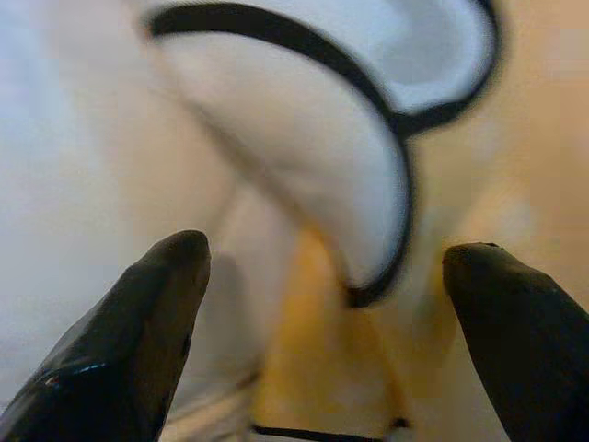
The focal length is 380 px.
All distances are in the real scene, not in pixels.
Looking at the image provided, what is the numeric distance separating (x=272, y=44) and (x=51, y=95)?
7.7 centimetres

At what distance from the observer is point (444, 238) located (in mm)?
99

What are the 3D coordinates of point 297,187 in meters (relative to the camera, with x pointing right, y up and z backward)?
(0.000, 0.008, -0.092)

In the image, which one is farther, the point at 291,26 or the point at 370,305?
the point at 370,305

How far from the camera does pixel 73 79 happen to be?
0.113m

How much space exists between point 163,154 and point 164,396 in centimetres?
7.0

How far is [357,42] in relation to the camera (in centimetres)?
7.8

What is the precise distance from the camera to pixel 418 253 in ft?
0.324

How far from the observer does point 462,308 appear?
90 mm

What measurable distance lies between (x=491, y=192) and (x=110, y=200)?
0.352ft

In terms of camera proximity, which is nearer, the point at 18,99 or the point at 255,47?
the point at 255,47

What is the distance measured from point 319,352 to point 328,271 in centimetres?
3.1

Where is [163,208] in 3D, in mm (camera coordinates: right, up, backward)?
(-41, 4, -114)

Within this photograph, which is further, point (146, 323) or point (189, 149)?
point (189, 149)

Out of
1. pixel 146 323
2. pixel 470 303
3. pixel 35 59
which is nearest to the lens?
pixel 146 323

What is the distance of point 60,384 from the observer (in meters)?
0.054

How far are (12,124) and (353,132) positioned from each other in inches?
3.90

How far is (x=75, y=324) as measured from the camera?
63 millimetres

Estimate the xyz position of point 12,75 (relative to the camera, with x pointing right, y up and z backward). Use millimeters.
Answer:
(-86, 44, -111)

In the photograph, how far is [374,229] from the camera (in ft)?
0.291

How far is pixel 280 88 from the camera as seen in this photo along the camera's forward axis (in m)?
0.080

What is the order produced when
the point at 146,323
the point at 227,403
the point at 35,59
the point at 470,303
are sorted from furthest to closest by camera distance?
the point at 227,403, the point at 35,59, the point at 470,303, the point at 146,323
